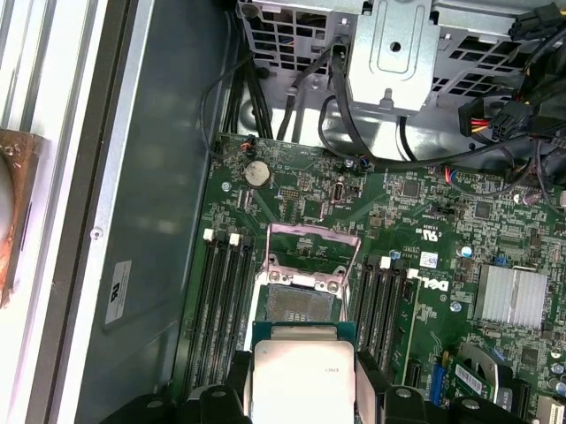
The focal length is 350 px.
Q1. What's farther from the viewpoint: the spot at pixel (174, 18) or the cpu cover @ (311, 237)?
A1. the cpu cover @ (311, 237)

Q2. Distance of the spot at pixel (111, 206) relative to the cpu cover @ (311, 237)?
A2. 17.1 cm

Q3. distance the spot at pixel (435, 299) and the spot at pixel (300, 142)
A3. 16.8 cm

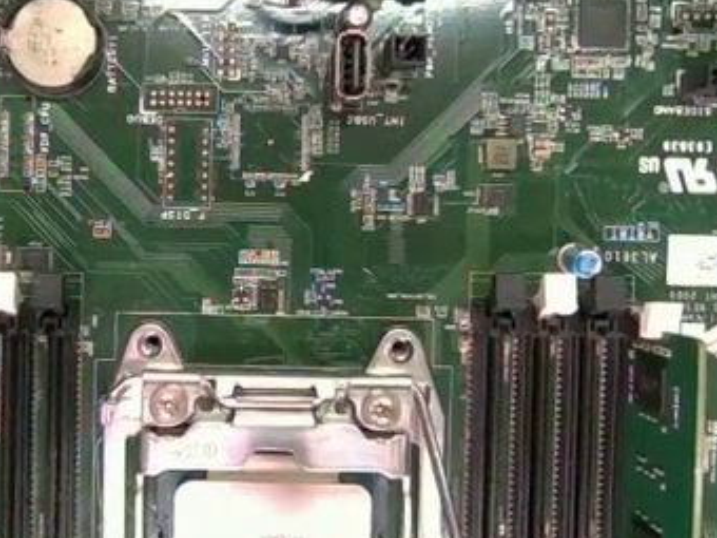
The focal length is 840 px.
Q4. Distance of the spot at pixel (308, 376) relative to the cpu @ (275, 526)?
A4. 3.3 cm

Q5. distance the cover @ (264, 452) and the spot at pixel (161, 387)
A5. 2.6 cm

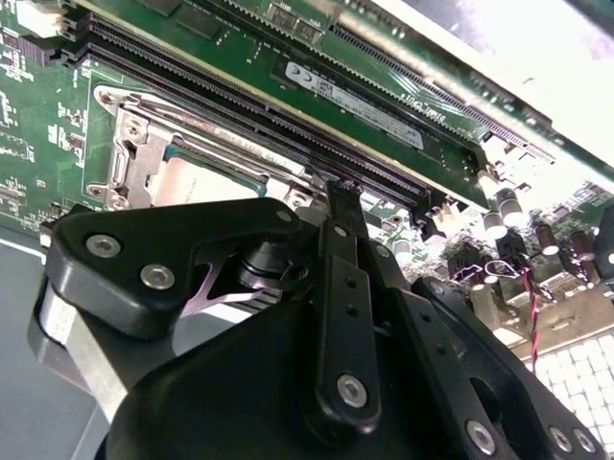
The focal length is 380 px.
Q6. Distance of the cpu @ (206, 176) relative to the spot at pixel (154, 270)?
A6. 8.4 cm

Q7. distance the spot at pixel (107, 73) and the spot at pixel (347, 239)
A7. 10.2 cm

